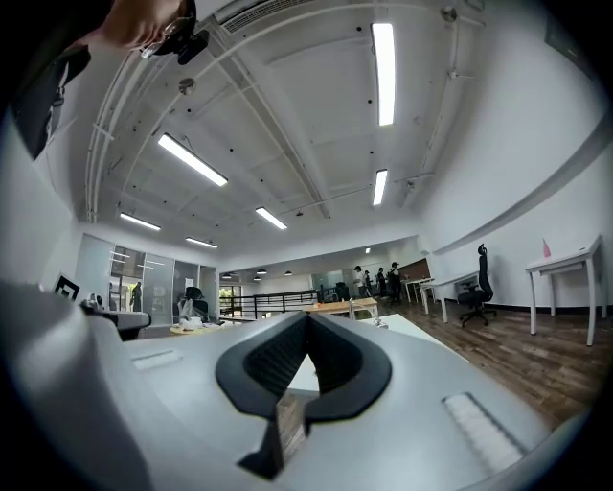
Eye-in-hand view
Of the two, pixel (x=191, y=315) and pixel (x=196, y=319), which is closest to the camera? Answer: pixel (x=196, y=319)
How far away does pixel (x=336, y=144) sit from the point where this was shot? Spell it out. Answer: two hundred twenty-nine centimetres
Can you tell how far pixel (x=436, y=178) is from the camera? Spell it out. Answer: two hundred forty-two centimetres
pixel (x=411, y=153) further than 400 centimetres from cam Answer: no
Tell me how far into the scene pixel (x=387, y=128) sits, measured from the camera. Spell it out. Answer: one hundred ninety centimetres
